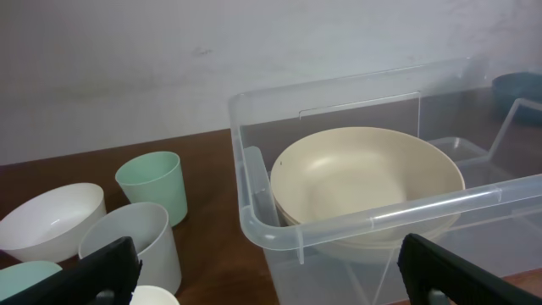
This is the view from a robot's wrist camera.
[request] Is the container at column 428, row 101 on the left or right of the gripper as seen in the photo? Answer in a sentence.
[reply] I'd say right.
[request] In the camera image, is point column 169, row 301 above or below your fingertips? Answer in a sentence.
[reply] Point column 169, row 301 appears below the fingertips in the camera image.
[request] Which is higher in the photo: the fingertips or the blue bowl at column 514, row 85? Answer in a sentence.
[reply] In the photo, the blue bowl at column 514, row 85 appears higher than the fingertips.
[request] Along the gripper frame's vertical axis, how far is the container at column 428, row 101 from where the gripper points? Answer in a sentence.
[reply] Go 4.3 centimeters down.
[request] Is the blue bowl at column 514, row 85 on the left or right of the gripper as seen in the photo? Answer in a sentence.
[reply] I'd say right.
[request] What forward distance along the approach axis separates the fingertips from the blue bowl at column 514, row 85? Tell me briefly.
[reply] 29.4 centimeters along the approach axis.
